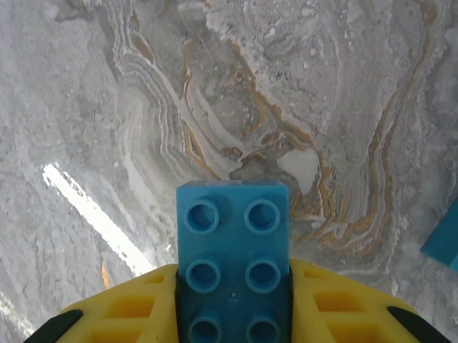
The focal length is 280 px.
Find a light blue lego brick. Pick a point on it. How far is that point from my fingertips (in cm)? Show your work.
Where the fingertips would meet: pixel (233, 277), depth ≈ 9.3 cm
Light blue lego brick: pixel (234, 292), depth ≈ 7.8 cm
Ahead = object depth − fingertip depth = 7.8 − 9.3 = -1.5 cm
Right of the fingertips ≈ 0.0 cm
Down from the fingertips ≈ -0.1 cm
Straight-line distance = √(ahead² + right² + down²) = √((-1.5)² + 0.0² + (-0.1)²) = 1.5 cm
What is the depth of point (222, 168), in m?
0.135
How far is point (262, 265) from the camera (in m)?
0.077
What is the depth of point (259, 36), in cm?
13.0
